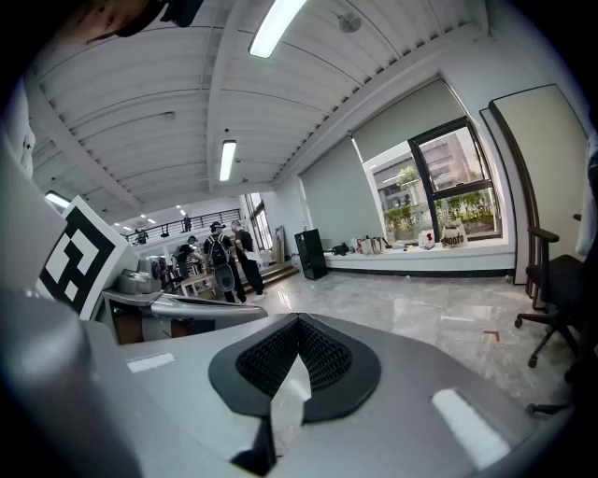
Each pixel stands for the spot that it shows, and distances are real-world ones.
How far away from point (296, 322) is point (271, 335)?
0.086ft

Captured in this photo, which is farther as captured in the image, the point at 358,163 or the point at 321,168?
the point at 321,168

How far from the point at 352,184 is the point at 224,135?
205.9cm

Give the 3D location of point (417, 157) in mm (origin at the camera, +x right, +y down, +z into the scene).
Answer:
(1415, -1011, 1266)

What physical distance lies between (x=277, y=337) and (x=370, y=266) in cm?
221.3

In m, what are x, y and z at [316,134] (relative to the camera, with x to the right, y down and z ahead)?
(0.278, -1.816, 2.077)

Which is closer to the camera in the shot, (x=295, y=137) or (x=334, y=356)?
(x=334, y=356)

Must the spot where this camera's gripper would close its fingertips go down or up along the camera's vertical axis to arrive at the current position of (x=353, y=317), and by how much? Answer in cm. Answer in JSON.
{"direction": "down", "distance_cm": 70.3}

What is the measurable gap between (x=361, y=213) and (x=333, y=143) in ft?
4.08

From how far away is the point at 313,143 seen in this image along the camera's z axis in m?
2.18

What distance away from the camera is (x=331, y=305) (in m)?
1.56

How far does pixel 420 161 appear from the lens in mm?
1255

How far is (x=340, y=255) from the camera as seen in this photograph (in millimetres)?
2411

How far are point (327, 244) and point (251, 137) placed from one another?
231.9 cm

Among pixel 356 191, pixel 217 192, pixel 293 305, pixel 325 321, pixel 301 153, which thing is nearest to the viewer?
pixel 325 321

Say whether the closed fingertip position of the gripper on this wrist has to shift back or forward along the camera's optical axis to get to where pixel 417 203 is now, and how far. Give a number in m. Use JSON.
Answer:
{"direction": "forward", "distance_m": 1.366}

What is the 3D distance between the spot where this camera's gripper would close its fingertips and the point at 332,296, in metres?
1.85

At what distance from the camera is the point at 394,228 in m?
1.80

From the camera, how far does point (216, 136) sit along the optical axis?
1552 millimetres

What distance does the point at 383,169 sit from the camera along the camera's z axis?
1.70m

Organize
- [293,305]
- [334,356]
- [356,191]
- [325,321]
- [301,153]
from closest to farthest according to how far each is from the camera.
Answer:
[334,356] → [325,321] → [293,305] → [356,191] → [301,153]

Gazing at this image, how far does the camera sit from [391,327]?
938 millimetres

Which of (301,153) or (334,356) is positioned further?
(301,153)

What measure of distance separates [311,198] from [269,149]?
1.25m

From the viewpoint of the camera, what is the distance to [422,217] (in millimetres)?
1457

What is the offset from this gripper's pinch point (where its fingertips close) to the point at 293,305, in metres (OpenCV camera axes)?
(-0.076, 0.820, 1.689)

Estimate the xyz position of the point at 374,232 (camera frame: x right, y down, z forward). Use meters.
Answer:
(1.124, -0.120, 1.995)
